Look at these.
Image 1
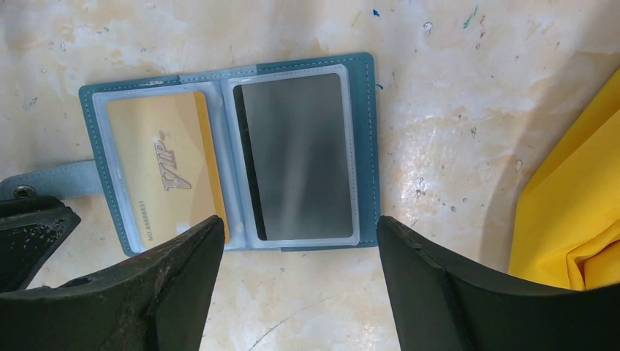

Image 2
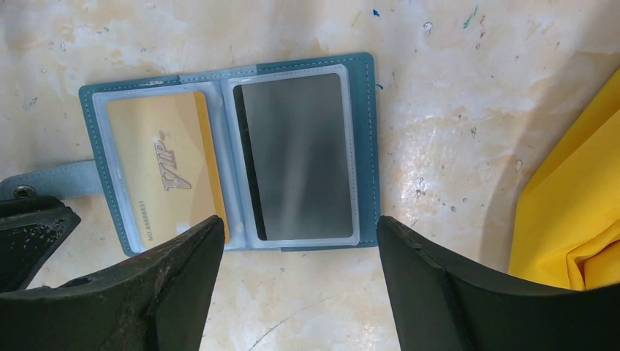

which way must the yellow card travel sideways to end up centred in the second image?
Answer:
Right
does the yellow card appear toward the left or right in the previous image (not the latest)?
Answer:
Left
